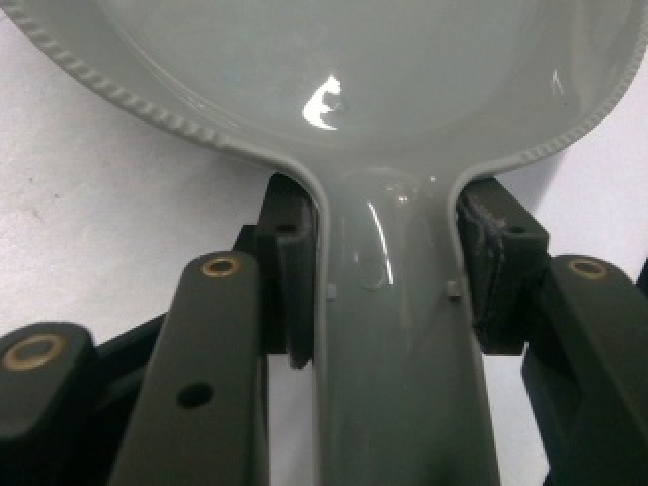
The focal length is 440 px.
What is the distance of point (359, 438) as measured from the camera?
76 millimetres

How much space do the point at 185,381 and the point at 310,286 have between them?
0.108 feet

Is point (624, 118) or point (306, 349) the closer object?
point (306, 349)

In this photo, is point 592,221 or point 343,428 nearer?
point 343,428

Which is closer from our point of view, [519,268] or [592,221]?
[519,268]

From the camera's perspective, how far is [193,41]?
113 mm

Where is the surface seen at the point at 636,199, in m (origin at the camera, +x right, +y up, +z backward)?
(0.108, 0.015, -0.144)

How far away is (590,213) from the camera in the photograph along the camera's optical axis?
0.461 feet

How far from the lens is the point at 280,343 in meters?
0.09

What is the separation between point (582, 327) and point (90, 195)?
0.12 metres

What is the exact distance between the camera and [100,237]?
4.59 inches

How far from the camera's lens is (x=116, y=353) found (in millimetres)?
70

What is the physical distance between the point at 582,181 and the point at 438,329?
0.10 m

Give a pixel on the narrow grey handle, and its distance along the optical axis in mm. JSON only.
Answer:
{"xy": [397, 335], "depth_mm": 83}

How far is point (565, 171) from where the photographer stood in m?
0.14

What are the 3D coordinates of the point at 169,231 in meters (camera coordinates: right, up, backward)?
(-0.041, 0.003, -0.119)

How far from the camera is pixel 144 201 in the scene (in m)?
0.12
